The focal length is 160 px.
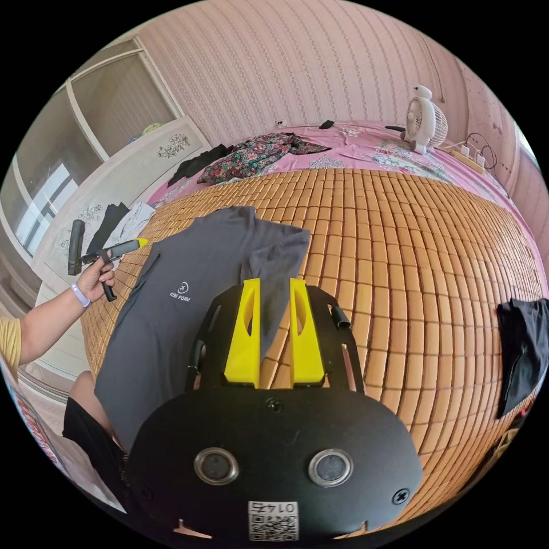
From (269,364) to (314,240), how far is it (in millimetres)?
196

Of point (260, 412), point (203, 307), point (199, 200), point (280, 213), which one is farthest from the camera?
point (199, 200)

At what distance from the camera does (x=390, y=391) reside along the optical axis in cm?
11.7

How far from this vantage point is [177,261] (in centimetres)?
35.0

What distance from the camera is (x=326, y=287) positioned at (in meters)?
0.206

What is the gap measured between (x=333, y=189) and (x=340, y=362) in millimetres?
373

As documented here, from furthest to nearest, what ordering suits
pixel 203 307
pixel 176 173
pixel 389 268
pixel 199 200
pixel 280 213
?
pixel 176 173
pixel 199 200
pixel 280 213
pixel 203 307
pixel 389 268

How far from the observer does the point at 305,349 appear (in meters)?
0.068

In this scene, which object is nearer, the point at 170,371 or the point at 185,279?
the point at 170,371

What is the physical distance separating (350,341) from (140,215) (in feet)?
3.280

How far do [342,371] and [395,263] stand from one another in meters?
0.206

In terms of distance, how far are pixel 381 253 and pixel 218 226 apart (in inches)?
13.70

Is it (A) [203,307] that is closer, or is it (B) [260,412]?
(B) [260,412]

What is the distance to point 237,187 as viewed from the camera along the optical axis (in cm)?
48.2

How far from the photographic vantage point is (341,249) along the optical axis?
232 mm

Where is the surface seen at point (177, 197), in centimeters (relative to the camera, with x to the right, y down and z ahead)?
(-51.9, -43.8, 70.1)

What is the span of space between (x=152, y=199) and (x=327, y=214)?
1.338 metres

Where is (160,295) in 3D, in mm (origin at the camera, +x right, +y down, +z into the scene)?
(-255, 37, 306)

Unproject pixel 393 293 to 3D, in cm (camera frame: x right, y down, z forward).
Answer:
(15.3, 1.8, 17.3)

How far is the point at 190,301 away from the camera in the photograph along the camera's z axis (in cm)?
27.0

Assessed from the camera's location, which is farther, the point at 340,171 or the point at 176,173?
the point at 176,173

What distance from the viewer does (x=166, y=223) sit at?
1.720 ft

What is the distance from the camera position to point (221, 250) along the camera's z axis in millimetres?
315
